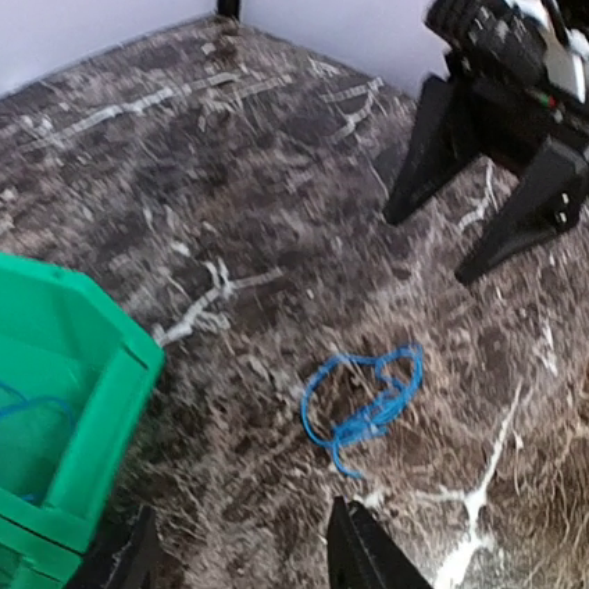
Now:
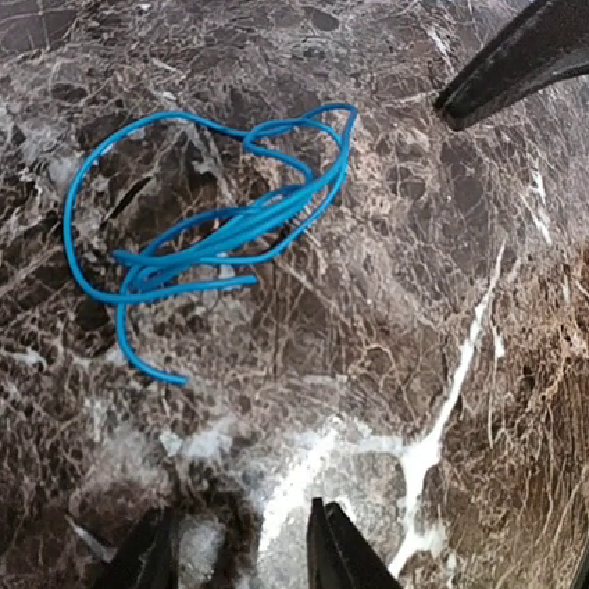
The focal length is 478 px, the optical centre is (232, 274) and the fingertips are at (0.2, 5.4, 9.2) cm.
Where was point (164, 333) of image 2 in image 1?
[351, 456]
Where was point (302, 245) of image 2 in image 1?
[406, 409]
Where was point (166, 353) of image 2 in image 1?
[352, 464]
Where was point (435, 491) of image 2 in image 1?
[486, 517]
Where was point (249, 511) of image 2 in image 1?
[394, 527]
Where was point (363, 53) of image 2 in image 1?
[427, 289]
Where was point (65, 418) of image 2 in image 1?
[315, 495]
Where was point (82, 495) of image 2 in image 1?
[324, 524]
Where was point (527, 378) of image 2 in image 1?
[540, 455]
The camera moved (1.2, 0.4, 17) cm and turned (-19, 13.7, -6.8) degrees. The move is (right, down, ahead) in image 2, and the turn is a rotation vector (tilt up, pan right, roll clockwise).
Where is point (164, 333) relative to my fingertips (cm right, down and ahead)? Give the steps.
Match in image 1: (351, 456)
Lens distortion: too large to triangulate
Estimated depth ~ 11.8 cm
Right of the camera = (x - centre x) * depth / focal length = (164 - 232) * 11.8 / 478 = -1.7 cm
Down from the camera = (y - centre y) * depth / focal length = (333 - 274) * 11.8 / 478 = 1.5 cm
Offset = (right, down, depth) - fingertips = (-1.7, 1.5, 11.8) - (0.2, 5.4, 9.2) = (-1.9, -3.9, 2.6) cm
Between the fingers? no
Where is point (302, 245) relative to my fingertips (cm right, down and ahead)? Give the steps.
Match in image 1: (406, 409)
Lens distortion: too large to triangulate
Estimated depth ~ 14.1 cm
Right of the camera = (x - centre x) * depth / focal length = (302 - 232) * 14.1 / 478 = 2.1 cm
Down from the camera = (y - centre y) * depth / focal length = (245 - 274) * 14.1 / 478 = -0.9 cm
Offset = (right, down, depth) - fingertips = (2.1, -0.9, 14.1) - (0.2, 5.4, 9.2) = (1.9, -6.3, 4.9) cm
Between the fingers? no
